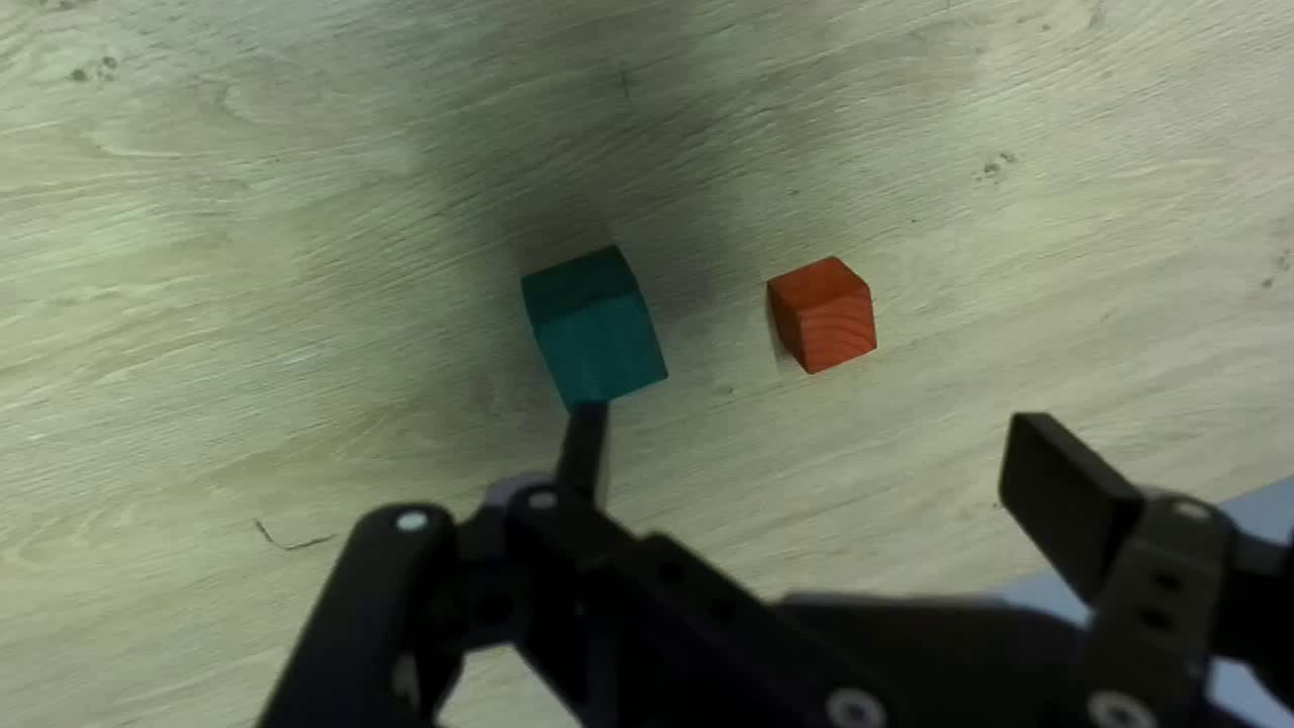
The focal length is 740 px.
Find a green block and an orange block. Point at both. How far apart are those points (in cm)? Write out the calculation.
Green block: at (604, 338), depth ~ 31.7 cm
Orange block: at (831, 319), depth ~ 36.3 cm
Offset across the image ~ 10.9 cm
Depth offset = 36.3 - 31.7 = 4.6 cm
Total distance = sqrt(offset across the image**2 + depth offset**2) = sqrt(10.9**2 + 4.6**2) = 11.8 cm
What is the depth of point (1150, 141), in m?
0.404
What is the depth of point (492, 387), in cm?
37.4
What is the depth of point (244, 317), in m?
0.323
